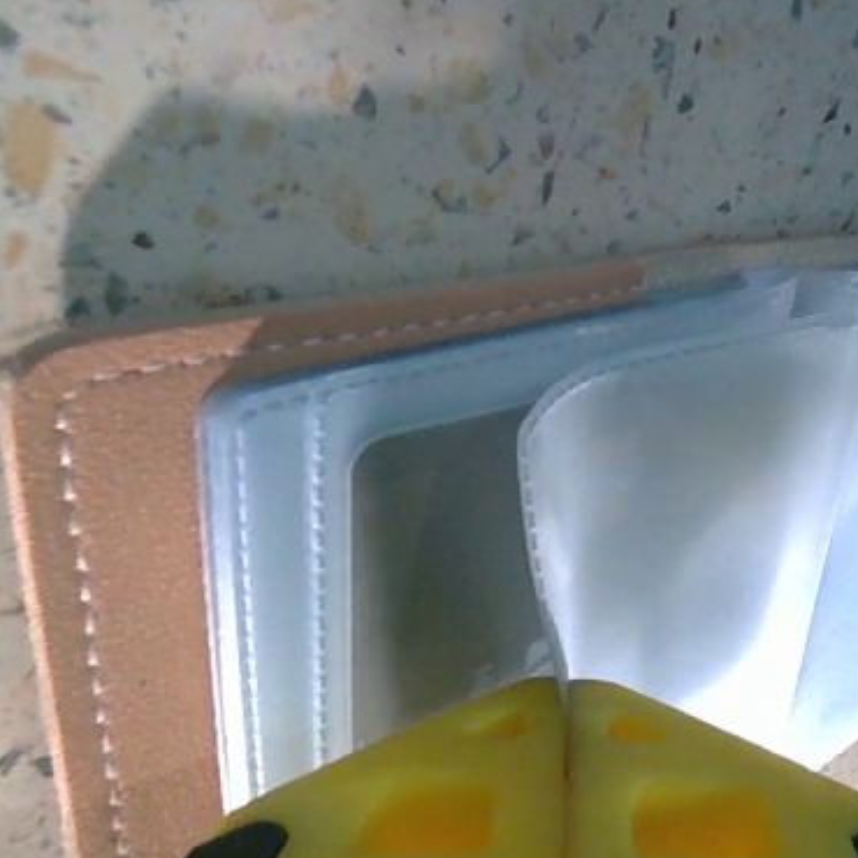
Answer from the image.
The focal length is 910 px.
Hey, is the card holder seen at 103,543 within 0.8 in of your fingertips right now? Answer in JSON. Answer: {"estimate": false}
